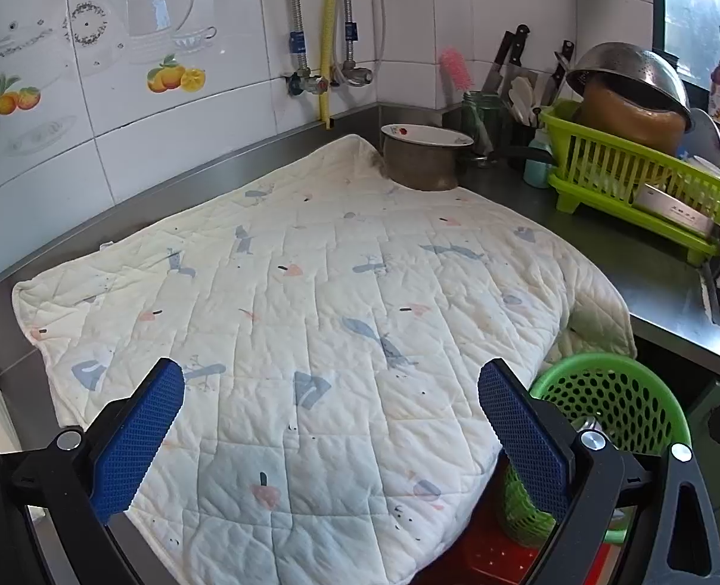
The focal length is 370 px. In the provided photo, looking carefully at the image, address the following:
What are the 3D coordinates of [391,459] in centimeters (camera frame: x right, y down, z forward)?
(2.9, 14.2, 29.0)

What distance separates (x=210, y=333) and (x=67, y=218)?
269mm

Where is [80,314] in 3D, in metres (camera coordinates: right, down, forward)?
(-0.380, 0.040, 0.397)

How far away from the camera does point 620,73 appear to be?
0.398m

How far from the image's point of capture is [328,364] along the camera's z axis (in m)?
0.372

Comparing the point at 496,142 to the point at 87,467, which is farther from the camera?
the point at 496,142

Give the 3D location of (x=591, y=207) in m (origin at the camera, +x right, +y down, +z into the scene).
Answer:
(0.482, -0.162, 0.636)

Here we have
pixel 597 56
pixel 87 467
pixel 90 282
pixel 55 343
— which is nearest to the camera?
pixel 87 467

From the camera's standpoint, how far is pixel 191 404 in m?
0.327

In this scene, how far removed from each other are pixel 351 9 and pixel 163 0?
380 millimetres

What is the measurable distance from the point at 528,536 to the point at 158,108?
834 mm

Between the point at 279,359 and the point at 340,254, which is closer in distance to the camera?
the point at 279,359

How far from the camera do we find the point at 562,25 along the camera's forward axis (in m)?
0.601

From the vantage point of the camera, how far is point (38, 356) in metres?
0.362

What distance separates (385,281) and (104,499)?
42.6cm

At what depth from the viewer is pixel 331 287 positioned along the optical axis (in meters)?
0.465

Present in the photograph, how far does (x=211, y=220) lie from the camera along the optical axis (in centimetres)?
55.1

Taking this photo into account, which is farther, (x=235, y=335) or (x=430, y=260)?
(x=430, y=260)

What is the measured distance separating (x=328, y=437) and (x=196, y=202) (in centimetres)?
41.6

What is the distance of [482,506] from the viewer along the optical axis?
0.514 metres

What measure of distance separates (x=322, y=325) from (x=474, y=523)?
0.423 metres

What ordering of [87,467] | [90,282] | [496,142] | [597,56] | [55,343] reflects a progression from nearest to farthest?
[87,467] < [55,343] < [90,282] < [597,56] < [496,142]

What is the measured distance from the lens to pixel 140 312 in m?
0.424
